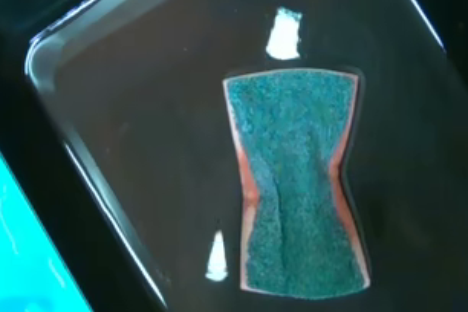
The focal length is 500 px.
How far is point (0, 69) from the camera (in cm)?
22.4
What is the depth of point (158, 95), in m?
0.23
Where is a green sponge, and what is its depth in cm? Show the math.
Position in the image: (302, 182)
Opposite edges: (290, 71), (301, 298)
Apparent size = √((301 - 290)² + (298 - 71)²) = 227 px
Physical size ≈ 10.1 cm
Depth = focal length × physical size / apparent size = 500 × 10.1 / 227 = 22.2 cm
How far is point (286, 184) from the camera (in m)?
0.22
